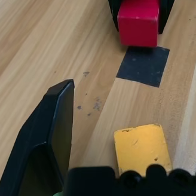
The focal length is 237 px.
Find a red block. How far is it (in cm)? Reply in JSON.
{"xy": [138, 22], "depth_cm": 23.8}
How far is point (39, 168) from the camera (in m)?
0.078
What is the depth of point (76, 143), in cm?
23.0
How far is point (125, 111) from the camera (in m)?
0.243
